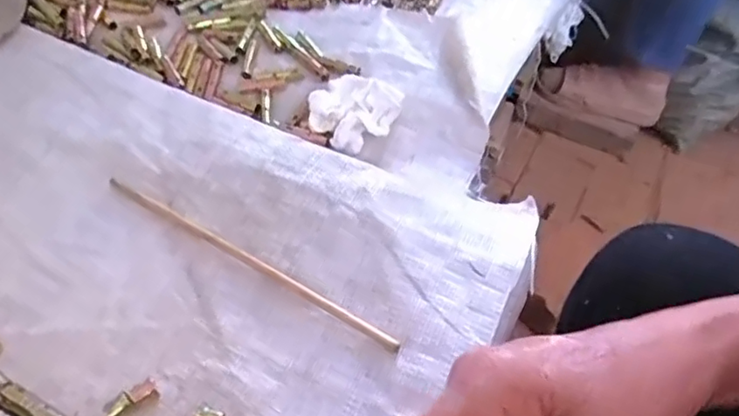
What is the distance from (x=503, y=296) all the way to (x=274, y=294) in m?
0.13

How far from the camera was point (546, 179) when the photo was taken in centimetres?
130.1

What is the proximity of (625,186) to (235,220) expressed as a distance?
1.14 m

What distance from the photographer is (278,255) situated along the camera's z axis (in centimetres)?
36.0

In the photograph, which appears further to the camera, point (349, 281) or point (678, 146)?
point (678, 146)

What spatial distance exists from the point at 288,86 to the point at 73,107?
16.0 centimetres

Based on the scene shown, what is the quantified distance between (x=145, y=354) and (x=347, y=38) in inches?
12.19

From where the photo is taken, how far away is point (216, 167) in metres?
0.40

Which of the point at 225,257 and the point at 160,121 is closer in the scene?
the point at 225,257

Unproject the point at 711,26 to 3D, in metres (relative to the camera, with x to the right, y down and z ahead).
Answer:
(0.663, -0.352, 1.170)

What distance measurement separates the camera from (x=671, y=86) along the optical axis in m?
1.19

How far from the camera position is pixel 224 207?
381 mm

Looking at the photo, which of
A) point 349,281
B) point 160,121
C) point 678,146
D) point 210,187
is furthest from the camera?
point 678,146

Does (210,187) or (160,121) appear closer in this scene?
(210,187)

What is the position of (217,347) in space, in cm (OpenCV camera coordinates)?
(-8.2, 7.5, 32.7)

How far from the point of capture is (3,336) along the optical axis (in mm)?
330

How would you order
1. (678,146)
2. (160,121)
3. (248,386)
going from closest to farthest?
(248,386) < (160,121) < (678,146)

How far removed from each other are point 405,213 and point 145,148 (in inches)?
7.17

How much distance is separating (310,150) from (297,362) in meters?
0.15

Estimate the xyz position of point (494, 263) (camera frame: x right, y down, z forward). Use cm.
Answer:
(7.2, 3.2, 34.8)

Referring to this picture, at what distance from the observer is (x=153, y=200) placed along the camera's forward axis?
38.5 cm

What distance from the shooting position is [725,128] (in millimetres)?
1281

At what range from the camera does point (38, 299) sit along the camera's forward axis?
345 millimetres
